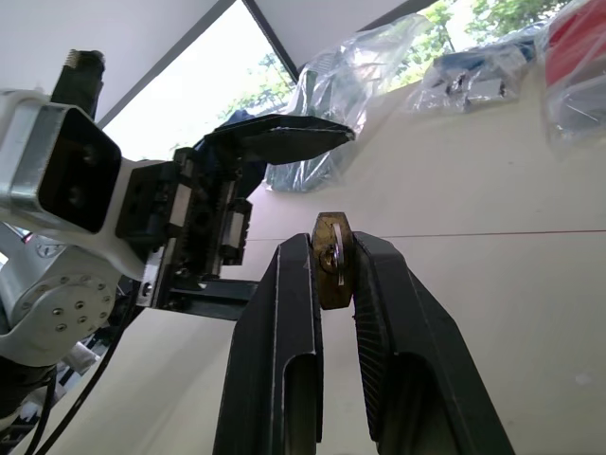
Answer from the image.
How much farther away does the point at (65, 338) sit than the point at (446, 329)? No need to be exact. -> It's 151 mm deeper.
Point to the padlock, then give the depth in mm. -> (331, 262), 96 mm
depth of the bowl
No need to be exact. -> No bowl in view, so I can't say.
